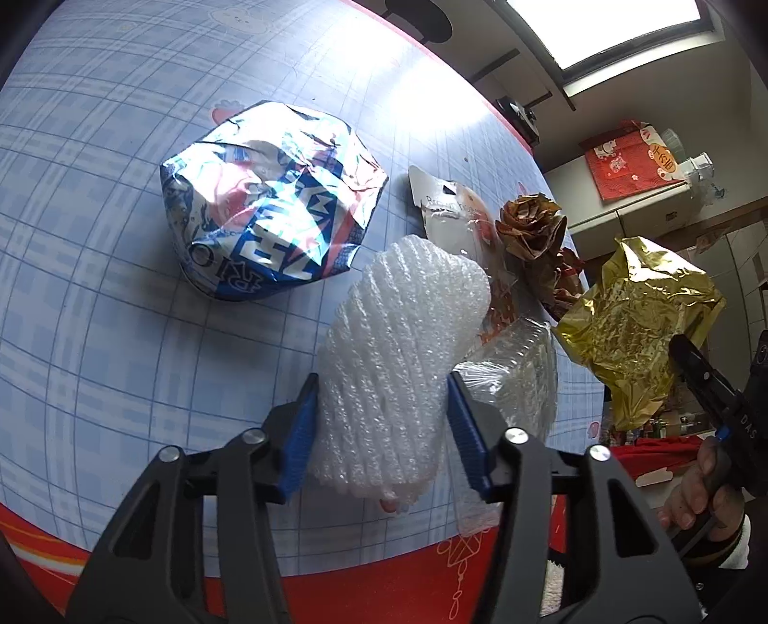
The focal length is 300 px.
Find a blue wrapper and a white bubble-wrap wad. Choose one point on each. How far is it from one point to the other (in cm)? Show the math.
Blue wrapper: pixel (270, 202), depth: about 9.2 cm
White bubble-wrap wad: pixel (412, 317), depth: about 10.6 cm
Difference across the image: about 6.3 cm
Depth difference = 10.6 - 9.2 = 1.4 cm
Distance = sqrt(difference across the image^2 + depth difference^2) = sqrt(6.3^2 + 1.4^2) = 6.5 cm
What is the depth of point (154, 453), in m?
0.074
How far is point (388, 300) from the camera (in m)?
0.108
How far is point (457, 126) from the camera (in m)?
0.296
